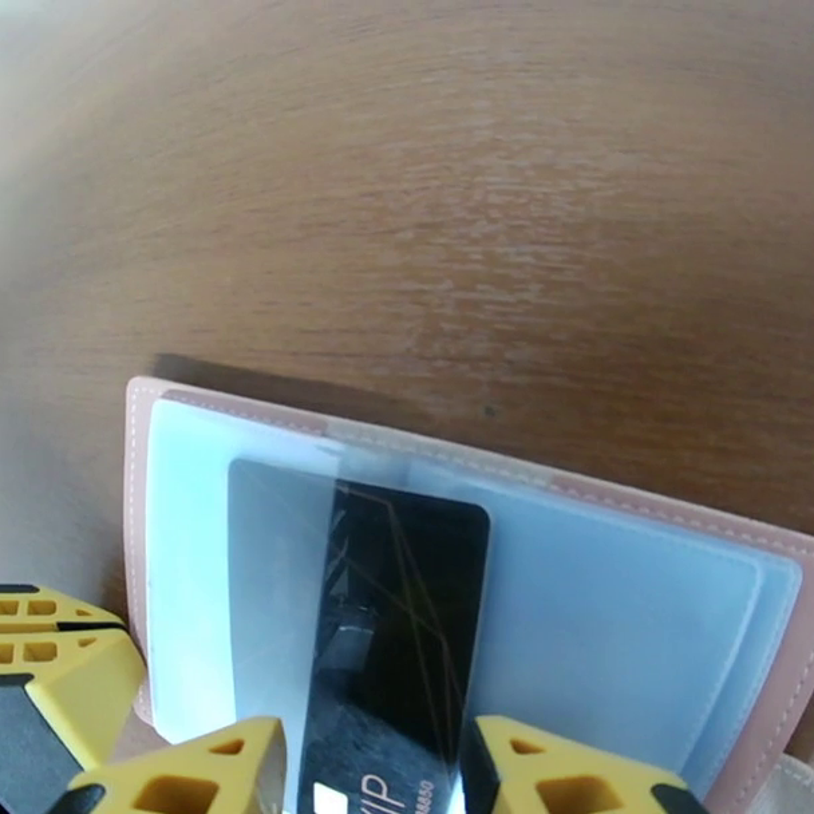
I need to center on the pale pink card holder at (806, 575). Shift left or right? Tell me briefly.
Right, judging by the image.
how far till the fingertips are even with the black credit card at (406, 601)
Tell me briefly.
1.7 centimeters.
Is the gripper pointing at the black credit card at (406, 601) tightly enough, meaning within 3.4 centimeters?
yes
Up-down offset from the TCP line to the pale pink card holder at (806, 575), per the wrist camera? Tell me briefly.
3.1 centimeters up in the tool frame.
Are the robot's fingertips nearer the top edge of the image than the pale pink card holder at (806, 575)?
No.
